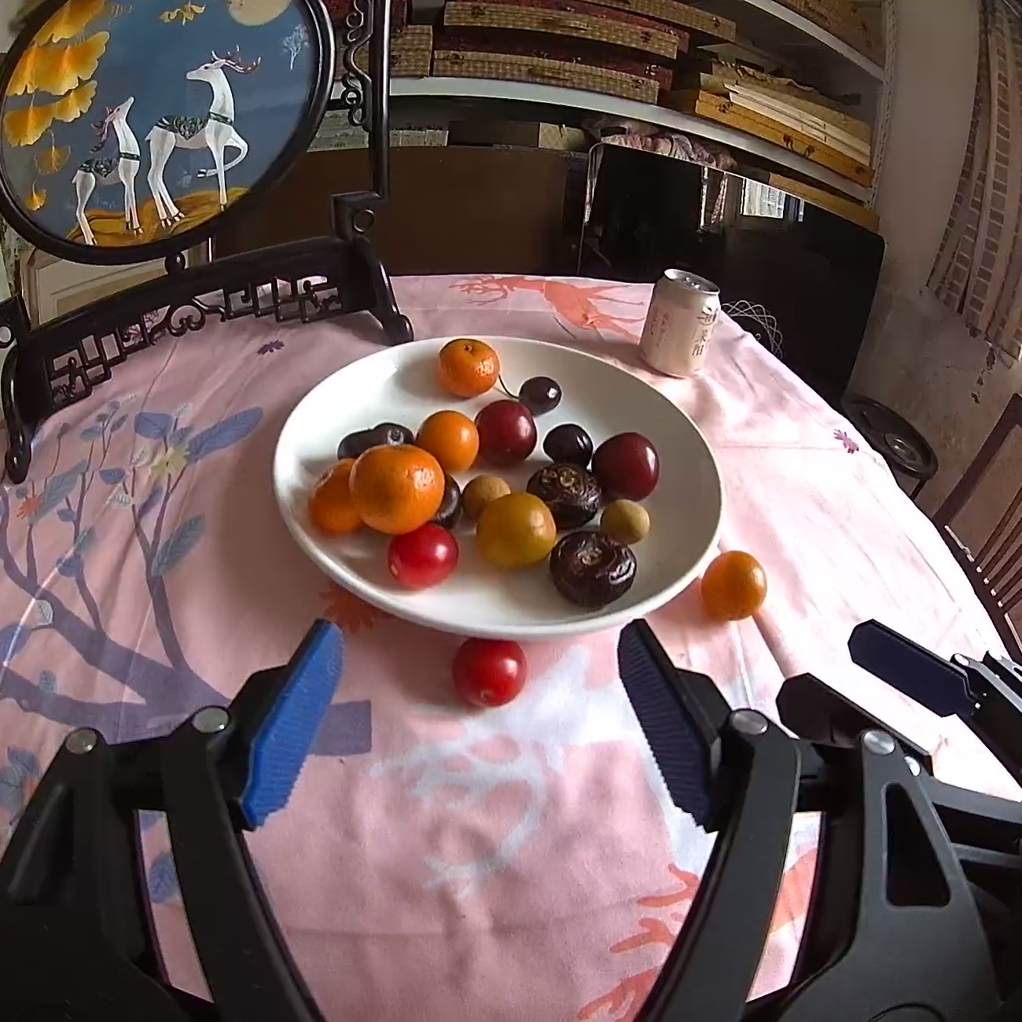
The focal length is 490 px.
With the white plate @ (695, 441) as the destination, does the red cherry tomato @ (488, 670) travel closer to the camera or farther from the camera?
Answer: farther
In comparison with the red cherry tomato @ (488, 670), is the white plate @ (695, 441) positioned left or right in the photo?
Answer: right
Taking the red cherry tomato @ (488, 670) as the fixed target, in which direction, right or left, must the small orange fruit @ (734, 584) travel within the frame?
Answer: left
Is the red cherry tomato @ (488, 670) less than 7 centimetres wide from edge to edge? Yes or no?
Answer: yes
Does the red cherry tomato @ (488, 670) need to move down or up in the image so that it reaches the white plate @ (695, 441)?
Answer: up
